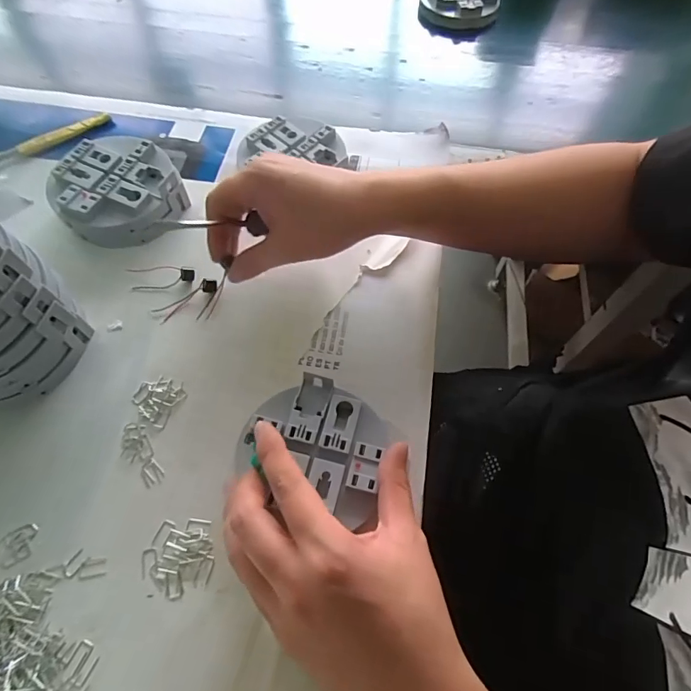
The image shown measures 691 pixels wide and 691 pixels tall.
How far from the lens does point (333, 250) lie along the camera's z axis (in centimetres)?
32.8

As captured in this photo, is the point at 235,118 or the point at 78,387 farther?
the point at 235,118

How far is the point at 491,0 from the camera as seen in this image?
577mm

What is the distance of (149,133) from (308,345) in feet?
1.011

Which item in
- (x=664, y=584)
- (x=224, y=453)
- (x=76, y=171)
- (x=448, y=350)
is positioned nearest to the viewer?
(x=664, y=584)

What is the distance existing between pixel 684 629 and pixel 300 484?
19.7cm

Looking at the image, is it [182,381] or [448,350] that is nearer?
[182,381]

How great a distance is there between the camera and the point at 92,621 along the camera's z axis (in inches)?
10.56

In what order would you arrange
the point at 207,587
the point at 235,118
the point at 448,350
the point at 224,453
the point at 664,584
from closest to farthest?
the point at 664,584
the point at 207,587
the point at 224,453
the point at 235,118
the point at 448,350

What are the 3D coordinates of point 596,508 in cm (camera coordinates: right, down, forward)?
(19.2, 12.4, 34.6)

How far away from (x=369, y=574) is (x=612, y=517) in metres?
0.222

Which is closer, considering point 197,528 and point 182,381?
point 197,528

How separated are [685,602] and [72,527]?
0.350m

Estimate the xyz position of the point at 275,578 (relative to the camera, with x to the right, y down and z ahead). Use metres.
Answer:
(-0.035, 0.118, 0.229)

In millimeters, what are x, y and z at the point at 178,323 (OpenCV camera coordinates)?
(-133, -17, 363)

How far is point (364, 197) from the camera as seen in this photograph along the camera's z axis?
12.33 inches

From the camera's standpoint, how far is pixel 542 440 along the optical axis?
386 mm

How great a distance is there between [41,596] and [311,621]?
172 millimetres

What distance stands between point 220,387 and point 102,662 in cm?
17.5

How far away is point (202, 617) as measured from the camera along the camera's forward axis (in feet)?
0.888

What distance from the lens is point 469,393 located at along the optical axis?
429mm

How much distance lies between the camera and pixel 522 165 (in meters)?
0.340

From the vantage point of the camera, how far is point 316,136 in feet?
1.432
